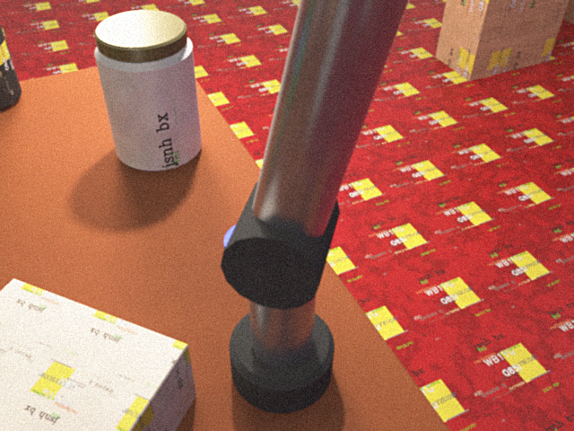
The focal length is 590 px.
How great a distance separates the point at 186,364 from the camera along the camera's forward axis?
1.196 feet

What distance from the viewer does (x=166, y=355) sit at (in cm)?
35.2

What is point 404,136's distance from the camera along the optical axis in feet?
5.76

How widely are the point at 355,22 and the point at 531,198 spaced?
1467mm

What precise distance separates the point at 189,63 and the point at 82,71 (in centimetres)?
26.3

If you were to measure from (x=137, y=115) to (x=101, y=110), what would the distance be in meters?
0.15

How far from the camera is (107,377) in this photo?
340mm

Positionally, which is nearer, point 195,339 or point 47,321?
point 47,321

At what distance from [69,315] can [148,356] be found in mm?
63

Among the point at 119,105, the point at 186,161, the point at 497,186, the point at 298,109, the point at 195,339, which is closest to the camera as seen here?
the point at 298,109

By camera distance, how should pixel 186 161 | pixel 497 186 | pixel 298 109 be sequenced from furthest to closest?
pixel 497 186 > pixel 186 161 > pixel 298 109

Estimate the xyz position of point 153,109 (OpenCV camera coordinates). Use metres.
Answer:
(-0.120, -0.096, 0.529)

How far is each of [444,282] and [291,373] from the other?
1.02 m

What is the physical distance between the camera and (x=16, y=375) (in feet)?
1.12

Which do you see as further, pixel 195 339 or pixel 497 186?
pixel 497 186

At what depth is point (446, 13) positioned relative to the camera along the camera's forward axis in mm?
2018

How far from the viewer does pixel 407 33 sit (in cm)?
229.1

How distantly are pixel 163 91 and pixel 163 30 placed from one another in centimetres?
5.3

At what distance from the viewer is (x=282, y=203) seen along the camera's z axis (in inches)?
11.19

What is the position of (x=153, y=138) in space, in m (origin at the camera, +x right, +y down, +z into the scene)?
(-0.124, -0.072, 0.549)

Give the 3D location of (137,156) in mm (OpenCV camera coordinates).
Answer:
(-143, -56, 565)

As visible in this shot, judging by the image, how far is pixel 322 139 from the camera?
0.835ft

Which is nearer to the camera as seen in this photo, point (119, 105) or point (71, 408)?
point (71, 408)
